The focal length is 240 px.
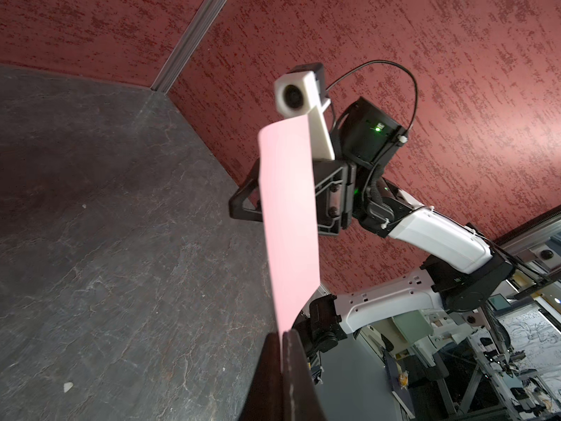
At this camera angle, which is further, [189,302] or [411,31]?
[411,31]

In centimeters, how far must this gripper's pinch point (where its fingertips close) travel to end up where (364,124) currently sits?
24.5

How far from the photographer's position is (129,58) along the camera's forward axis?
629 millimetres

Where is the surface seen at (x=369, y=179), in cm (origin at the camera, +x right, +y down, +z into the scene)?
(11.3, -3.7, 30.0)

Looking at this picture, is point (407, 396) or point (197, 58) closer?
point (197, 58)

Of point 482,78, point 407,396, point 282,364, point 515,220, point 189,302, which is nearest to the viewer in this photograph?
point 282,364

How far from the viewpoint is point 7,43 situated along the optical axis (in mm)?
424

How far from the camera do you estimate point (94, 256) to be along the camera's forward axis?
1.186ft

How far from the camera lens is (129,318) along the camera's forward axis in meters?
0.352

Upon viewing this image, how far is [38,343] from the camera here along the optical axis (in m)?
0.270

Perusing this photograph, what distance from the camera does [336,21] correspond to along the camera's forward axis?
2.035 ft

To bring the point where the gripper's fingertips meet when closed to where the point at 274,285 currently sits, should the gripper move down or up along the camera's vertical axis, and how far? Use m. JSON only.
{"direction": "up", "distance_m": 0.023}

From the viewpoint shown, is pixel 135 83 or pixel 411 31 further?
pixel 135 83

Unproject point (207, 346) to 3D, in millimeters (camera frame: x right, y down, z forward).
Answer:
(-127, 224, 417)

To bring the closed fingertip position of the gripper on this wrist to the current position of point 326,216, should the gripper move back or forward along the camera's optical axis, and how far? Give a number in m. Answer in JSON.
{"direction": "forward", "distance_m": 0.125}

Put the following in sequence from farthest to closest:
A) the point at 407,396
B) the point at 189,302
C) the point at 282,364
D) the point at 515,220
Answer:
the point at 407,396 → the point at 515,220 → the point at 189,302 → the point at 282,364

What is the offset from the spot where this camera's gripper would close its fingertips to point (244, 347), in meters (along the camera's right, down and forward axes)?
(-0.072, 0.204, 0.375)

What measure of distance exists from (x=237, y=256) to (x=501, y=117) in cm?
75.0

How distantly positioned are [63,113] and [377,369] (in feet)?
3.543

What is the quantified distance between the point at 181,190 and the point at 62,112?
0.257m

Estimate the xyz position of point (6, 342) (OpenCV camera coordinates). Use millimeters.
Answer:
(-291, 132, 253)

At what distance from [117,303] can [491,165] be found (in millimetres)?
890

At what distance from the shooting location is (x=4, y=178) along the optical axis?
1.085 ft

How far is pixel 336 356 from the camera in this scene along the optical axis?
68.3cm

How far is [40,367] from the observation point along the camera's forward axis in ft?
0.859

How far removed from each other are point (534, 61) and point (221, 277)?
0.865m

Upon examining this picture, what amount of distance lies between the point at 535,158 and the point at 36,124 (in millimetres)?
1095
